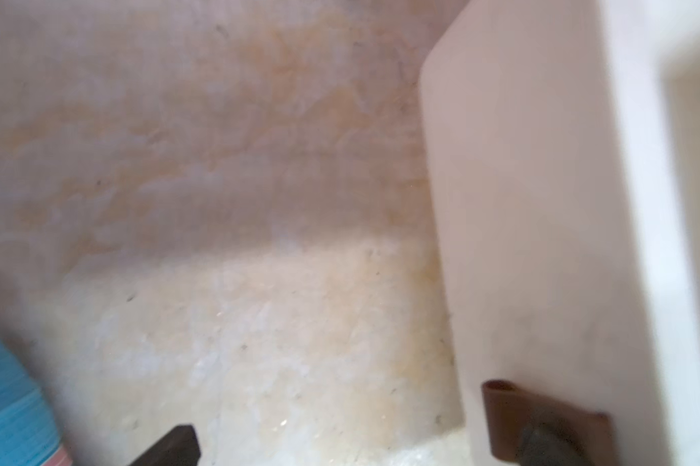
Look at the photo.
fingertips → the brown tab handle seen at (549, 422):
5.1 cm
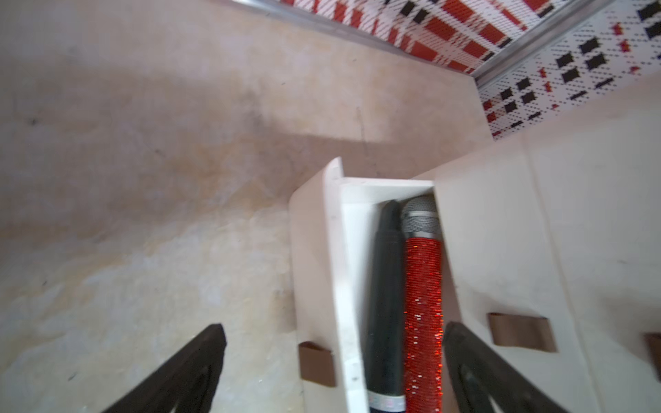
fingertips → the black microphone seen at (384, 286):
14.2 cm
